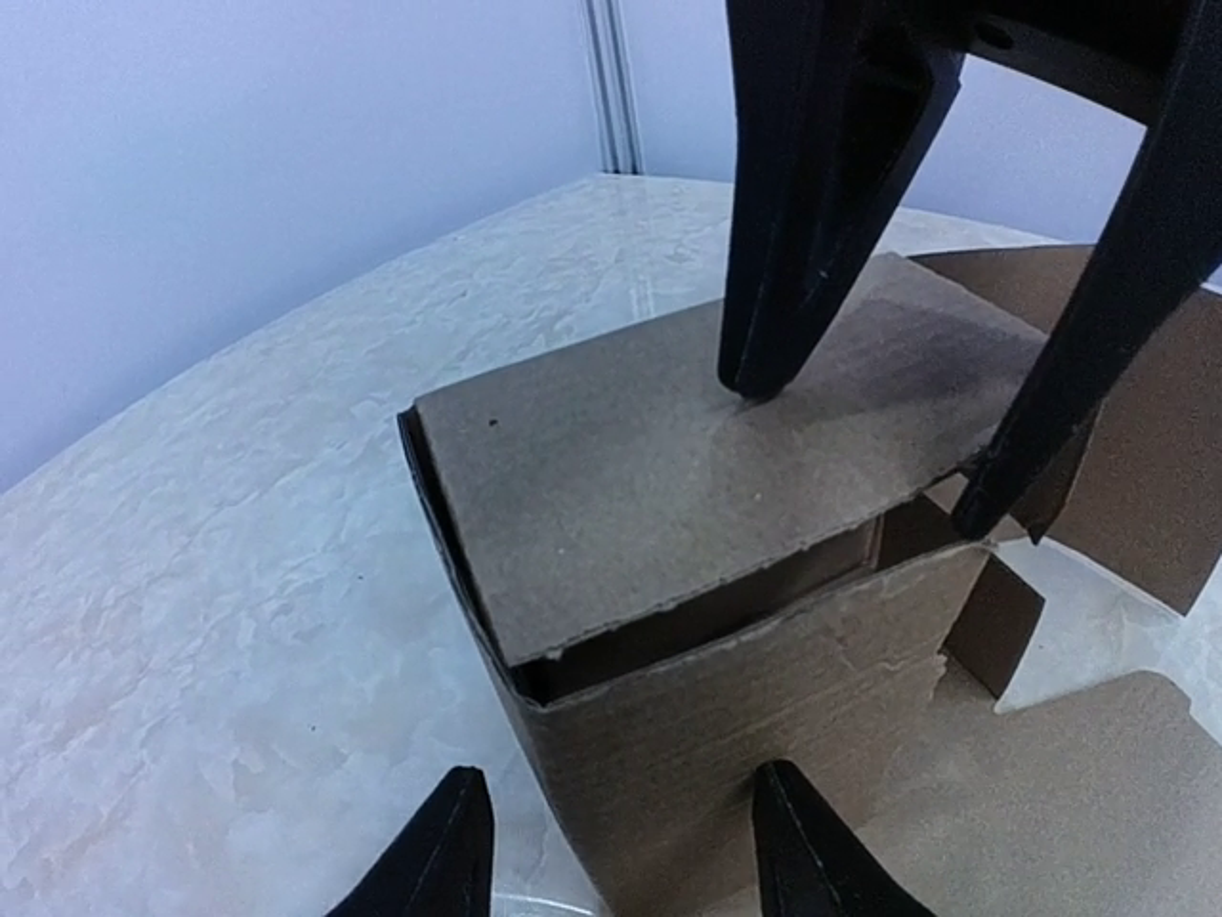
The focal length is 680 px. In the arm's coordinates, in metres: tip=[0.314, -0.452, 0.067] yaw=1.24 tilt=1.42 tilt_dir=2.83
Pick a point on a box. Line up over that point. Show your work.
Box: at (711, 583)
Spot straight below the gripper: (621, 793)
Offset right in the picture ≈ 0.016 m
Offset up in the picture ≈ 0.002 m
Picture right, in the arm's axes = (cos(yaw), sin(yaw)) = (cos(1.24), sin(1.24)) = (0.325, 0.946)
Picture up, in the arm's axes = (-sin(yaw), cos(yaw)) = (-0.946, 0.325)
Move = offset right × picture right + offset up × picture up = 0.016 × (0.325, 0.946) + 0.002 × (-0.946, 0.325) = (0.003, 0.016) m
New position = tip + move = (0.314, -0.452) + (0.003, 0.016) = (0.317, -0.436) m
Length of the move = √(0.003² + 0.016²) = 0.016 m
Lined up already (within 0.02 m)? 0.016 < 0.02, so yes
